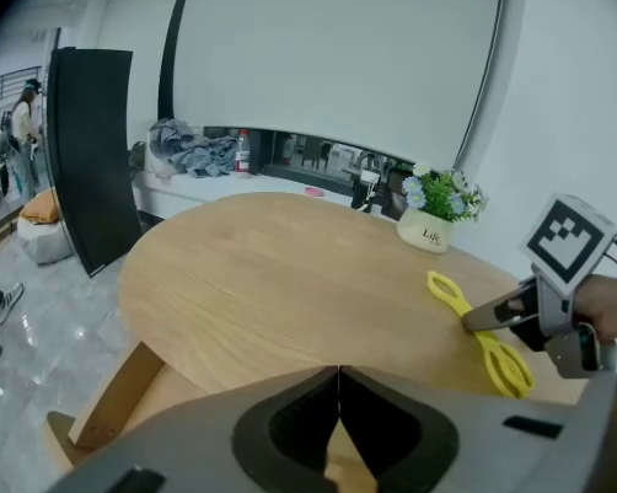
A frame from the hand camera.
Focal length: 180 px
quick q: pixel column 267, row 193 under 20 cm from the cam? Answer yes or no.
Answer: no
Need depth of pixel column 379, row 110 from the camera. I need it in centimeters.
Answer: 58.5 cm
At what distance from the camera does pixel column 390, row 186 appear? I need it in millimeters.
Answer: 713 mm
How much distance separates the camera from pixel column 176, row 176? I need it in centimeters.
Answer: 86.5 cm
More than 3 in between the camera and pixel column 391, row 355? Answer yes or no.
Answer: yes
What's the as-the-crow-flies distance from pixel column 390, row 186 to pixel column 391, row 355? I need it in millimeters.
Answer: 722 mm
